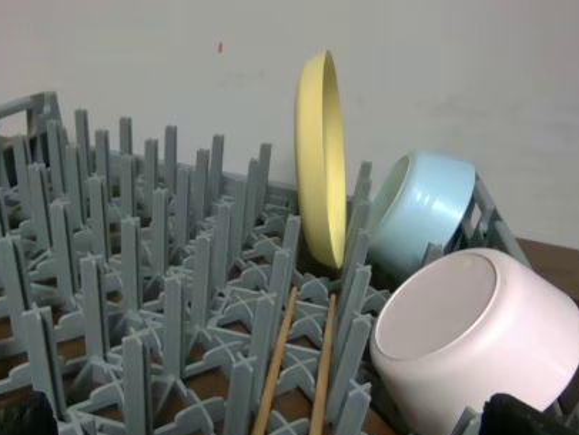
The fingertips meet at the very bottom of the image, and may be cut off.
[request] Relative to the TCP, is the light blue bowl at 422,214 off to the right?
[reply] Yes.
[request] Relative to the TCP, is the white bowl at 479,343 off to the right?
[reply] Yes.
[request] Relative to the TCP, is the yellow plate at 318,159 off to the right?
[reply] Yes.
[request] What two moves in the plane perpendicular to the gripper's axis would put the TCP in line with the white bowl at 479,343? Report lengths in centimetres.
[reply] Right: 10.5 cm; down: 6.2 cm.
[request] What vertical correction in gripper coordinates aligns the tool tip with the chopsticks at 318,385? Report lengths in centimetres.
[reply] Down: 13.4 cm.
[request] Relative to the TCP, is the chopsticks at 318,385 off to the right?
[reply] Yes.
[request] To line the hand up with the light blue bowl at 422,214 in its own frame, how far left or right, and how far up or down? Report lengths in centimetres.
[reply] Right: 12.4 cm; down: 5.5 cm.
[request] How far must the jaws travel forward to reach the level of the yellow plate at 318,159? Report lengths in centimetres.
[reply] Around 24.9 cm.
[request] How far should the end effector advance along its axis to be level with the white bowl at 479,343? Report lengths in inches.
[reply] Around 4.4 in.
